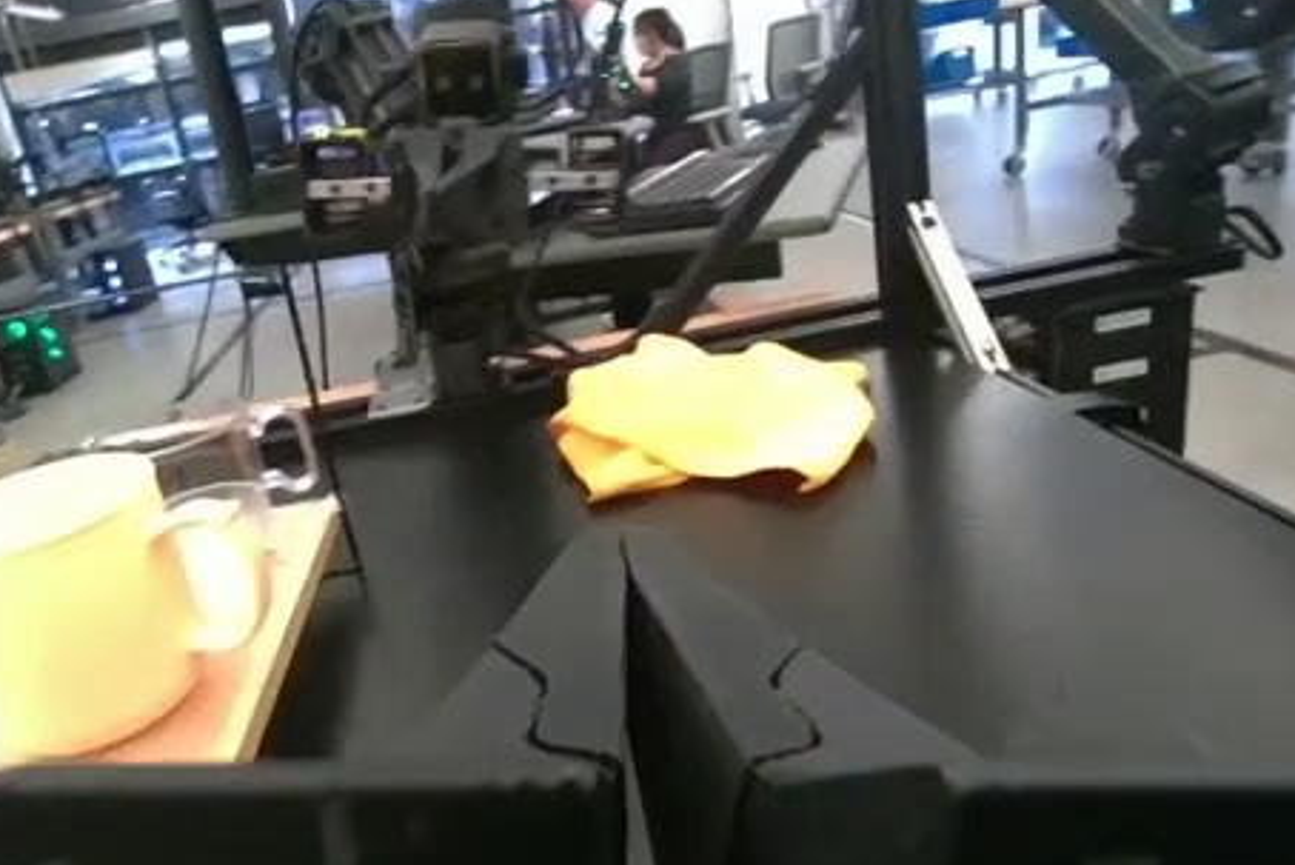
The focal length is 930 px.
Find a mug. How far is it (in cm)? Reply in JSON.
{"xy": [86, 580], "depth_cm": 29.8}
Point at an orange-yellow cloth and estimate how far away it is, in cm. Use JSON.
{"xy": [683, 412], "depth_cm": 56.1}
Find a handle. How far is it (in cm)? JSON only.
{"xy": [226, 578], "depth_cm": 33.8}
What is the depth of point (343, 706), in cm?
39.9
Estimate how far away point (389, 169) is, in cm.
50.1
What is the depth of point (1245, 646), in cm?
33.2
